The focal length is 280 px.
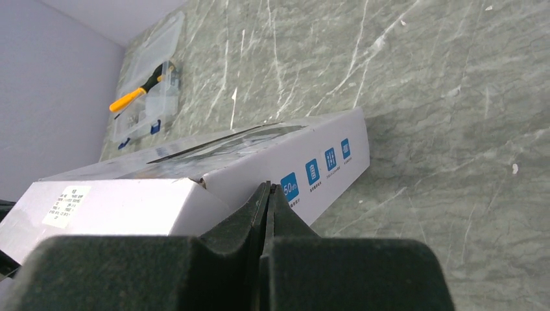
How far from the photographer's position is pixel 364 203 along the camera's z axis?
28.7 cm

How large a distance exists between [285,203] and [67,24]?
0.919 m

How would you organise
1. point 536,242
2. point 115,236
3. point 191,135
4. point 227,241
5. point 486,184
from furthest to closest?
1. point 191,135
2. point 486,184
3. point 536,242
4. point 227,241
5. point 115,236

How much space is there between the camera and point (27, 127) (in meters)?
0.653

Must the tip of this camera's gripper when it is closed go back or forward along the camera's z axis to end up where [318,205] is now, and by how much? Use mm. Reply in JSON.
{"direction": "forward", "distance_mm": 57}

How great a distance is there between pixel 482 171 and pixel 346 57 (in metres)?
0.195

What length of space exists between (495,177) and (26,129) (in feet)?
2.896

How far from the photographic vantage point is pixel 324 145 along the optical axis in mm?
212

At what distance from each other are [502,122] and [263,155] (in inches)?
8.36

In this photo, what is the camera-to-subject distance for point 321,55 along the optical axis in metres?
0.369

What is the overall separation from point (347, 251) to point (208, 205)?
10.1 cm

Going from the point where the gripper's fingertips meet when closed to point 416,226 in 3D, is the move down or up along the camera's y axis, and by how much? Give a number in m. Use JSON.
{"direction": "down", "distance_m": 0.047}

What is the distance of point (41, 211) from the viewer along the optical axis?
0.216 m

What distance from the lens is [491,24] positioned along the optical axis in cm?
25.6

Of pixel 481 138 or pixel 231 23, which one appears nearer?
pixel 481 138

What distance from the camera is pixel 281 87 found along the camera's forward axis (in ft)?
1.304

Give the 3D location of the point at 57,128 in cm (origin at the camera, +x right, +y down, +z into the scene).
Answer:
(-55.9, -6.4, 69.8)

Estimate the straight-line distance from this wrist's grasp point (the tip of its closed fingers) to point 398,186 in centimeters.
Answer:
17.1

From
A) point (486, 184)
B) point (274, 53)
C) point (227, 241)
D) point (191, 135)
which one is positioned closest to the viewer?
point (227, 241)

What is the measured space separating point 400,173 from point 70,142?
2.609 feet

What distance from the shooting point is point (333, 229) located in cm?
30.0

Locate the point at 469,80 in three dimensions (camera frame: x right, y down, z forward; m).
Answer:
(0.173, -0.067, 0.255)

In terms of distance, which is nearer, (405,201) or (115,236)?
(115,236)

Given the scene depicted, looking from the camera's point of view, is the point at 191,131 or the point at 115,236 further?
the point at 191,131

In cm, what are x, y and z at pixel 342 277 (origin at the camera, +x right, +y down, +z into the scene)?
(0.7, 1.3, 3.0)

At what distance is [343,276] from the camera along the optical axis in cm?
3.0

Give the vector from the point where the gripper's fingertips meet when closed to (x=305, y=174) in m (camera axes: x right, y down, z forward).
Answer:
(0.023, -0.005, 0.040)
